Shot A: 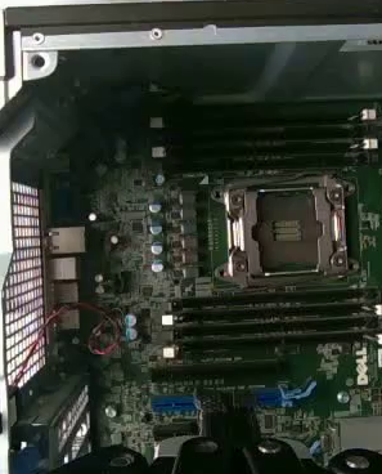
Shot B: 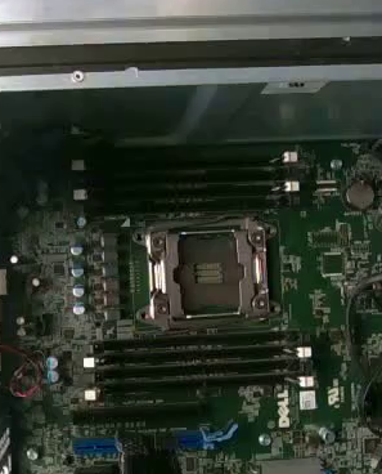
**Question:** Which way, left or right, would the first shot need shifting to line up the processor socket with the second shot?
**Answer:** Left.

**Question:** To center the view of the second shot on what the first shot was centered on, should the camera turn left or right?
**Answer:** Left.

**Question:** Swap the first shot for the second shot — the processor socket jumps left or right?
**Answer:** Left.

